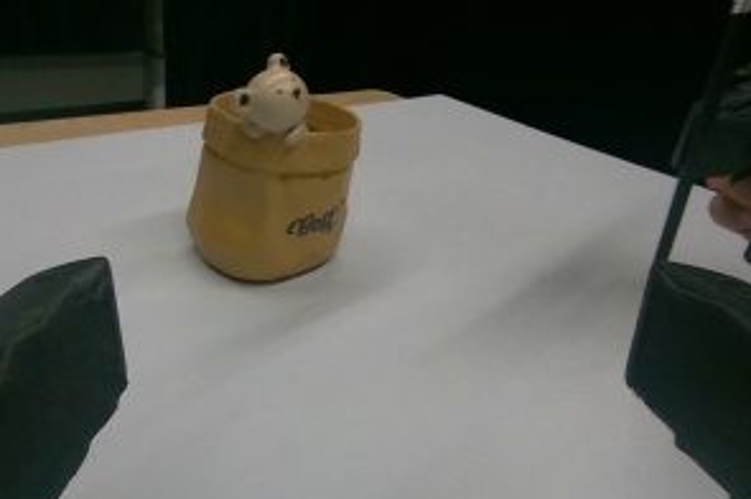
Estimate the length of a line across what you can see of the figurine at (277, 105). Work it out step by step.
Physical size ≈ 3.1 cm
Opposite edges: (249, 134), (301, 82)
Size in pixels = √((301 − 249)² + (134 − 82)²) = 74 px
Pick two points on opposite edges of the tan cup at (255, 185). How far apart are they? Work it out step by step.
Physical size ≈ 7.4 cm
Opposite edges: (197, 174), (345, 202)
Size in pixels = √((345 − 197)² + (202 − 174)²) = 151 px
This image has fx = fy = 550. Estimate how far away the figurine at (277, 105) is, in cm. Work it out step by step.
Depth = focal length × physical size ÷ size in pixels = 550 × 3.1 ÷ 74 = 23.0 cm
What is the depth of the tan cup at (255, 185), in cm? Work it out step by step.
Depth = focal length × physical size ÷ size in pixels = 550 × 7.4 ÷ 151 = 27.0 cm
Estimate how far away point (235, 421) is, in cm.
20.7
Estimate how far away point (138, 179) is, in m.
0.367
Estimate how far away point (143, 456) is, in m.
0.187
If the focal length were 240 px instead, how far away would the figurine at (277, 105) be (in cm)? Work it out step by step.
Depth = focal length × physical size ÷ size in pixels = 240 × 3.1 ÷ 74 = 10.1 cm
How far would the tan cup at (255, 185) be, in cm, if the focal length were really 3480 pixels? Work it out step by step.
Depth = focal length × physical size ÷ size in pixels = 3480 × 7.4 ÷ 151 = 170.5 cm
